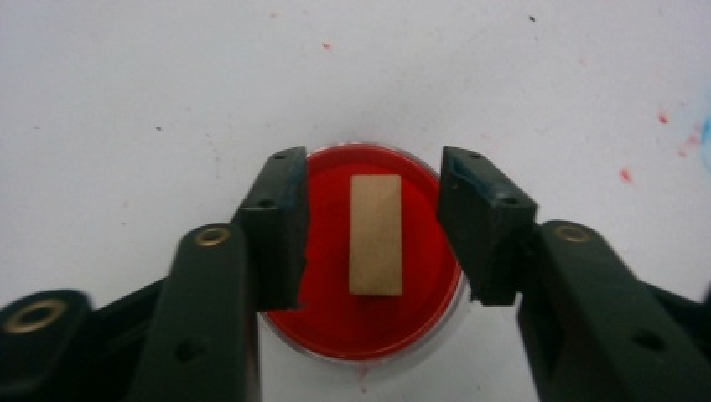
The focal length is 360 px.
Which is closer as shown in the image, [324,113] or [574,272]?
[574,272]

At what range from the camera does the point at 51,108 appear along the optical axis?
0.555ft

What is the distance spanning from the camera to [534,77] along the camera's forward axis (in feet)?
0.499

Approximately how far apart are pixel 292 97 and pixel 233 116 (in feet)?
0.089

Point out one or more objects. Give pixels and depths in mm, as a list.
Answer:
- wooden stamp block (378, 235): 115 mm

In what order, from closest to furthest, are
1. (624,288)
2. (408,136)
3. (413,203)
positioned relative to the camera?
(624,288)
(413,203)
(408,136)

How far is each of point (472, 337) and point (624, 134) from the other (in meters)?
0.101

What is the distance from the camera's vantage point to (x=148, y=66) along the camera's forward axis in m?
0.170

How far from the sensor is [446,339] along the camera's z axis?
0.130 metres

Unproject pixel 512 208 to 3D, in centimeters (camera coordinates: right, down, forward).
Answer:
(3.3, 0.2, 7.5)

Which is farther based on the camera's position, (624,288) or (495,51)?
(495,51)

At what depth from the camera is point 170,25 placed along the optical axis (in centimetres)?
17.5

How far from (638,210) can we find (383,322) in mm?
105

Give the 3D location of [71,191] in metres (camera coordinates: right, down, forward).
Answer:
(-0.123, -0.004, 0.157)

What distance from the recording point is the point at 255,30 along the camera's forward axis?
170mm

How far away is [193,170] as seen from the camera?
15.5 centimetres

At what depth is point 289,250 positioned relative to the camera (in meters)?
0.080

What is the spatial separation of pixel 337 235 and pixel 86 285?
106mm
